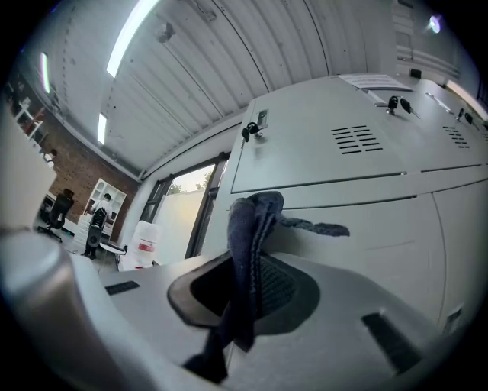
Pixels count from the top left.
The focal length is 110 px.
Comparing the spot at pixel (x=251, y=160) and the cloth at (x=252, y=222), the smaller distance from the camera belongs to the cloth at (x=252, y=222).
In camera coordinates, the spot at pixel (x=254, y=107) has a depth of 34.4 cm.
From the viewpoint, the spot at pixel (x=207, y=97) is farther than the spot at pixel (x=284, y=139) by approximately 106.0 cm.
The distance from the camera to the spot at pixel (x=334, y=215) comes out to 10.3 cm.
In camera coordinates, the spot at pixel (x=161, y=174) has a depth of 272.1 cm.
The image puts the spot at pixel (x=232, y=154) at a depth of 25.4 cm.
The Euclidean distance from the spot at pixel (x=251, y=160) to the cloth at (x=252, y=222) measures 14.2 cm.
